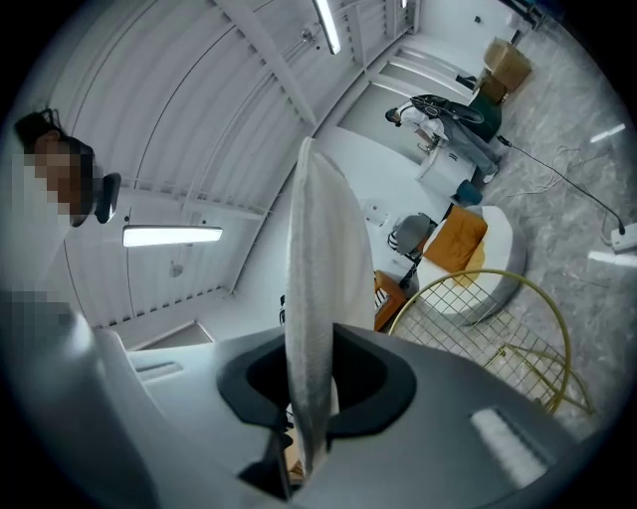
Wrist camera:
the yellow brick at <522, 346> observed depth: Not in this picture
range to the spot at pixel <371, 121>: 2.23 metres
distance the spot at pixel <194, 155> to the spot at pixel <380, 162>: 2.63 metres
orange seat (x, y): <456, 237>
